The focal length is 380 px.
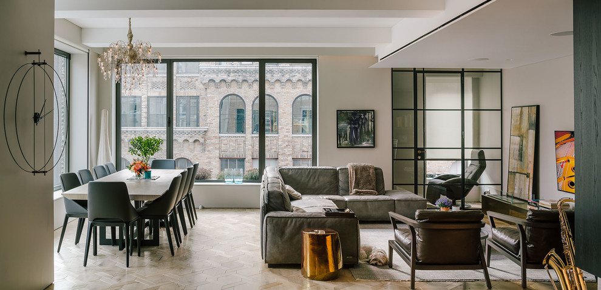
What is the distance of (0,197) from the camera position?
2865 millimetres

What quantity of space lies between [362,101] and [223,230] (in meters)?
3.52

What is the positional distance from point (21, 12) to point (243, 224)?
3823mm

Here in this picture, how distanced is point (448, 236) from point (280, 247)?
1630 millimetres

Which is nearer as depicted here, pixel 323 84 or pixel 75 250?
pixel 75 250

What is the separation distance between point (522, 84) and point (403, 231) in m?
4.38

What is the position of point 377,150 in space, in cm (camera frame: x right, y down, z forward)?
(145, 10, 712)

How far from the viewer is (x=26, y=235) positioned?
3.15 meters

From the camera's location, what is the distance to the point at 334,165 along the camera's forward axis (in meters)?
7.16

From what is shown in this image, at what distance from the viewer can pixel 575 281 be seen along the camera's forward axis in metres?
2.15

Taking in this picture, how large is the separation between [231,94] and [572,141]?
563 centimetres

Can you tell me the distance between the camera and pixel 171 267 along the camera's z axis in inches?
156

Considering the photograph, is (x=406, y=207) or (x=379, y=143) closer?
(x=406, y=207)

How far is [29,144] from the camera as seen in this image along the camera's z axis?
127 inches

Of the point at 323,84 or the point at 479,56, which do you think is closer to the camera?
the point at 479,56

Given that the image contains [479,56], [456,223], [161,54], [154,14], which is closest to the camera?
[456,223]

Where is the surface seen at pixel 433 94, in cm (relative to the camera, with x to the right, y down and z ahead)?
(251, -95, 713)

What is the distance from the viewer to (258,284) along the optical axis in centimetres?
350

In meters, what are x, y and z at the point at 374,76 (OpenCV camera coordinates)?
(1.40, -1.29, 7.11)

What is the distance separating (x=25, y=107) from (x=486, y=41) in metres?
4.87

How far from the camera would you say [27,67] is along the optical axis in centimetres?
322

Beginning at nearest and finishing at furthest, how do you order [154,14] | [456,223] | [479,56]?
[456,223] → [154,14] → [479,56]

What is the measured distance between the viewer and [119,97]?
7.21m
